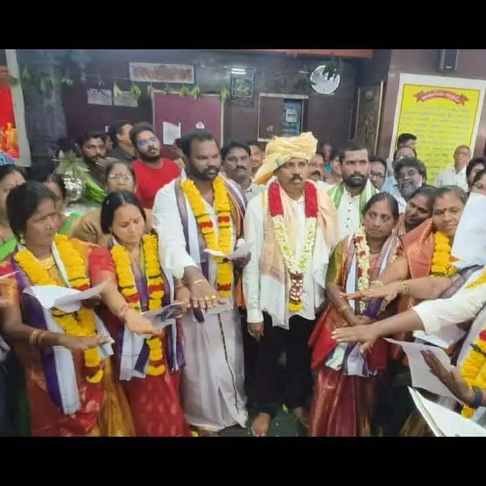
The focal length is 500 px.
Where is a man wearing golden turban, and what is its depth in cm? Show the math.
Location: (285, 274)
Edges: (265, 434), (294, 138)
Span in pixels = sqrt((294 - 265)^2 + (434 - 138)^2) = 297 px
Actual span ≈ 155.8 cm
Depth = focal length * actual span / span in pixels = 500 * 155.8 / 297 = 262.3 cm
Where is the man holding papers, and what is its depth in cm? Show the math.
Location: (206, 280)
Edges: (194, 132), (217, 430)
Span in pixels = sqrt((217 - 194)^2 + (430 - 132)^2) = 299 px
Actual span ≈ 154.8 cm
Depth = focal length * actual span / span in pixels = 500 * 154.8 / 299 = 258.9 cm
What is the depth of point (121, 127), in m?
2.360
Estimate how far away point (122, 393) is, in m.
2.615
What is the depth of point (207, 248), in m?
2.550
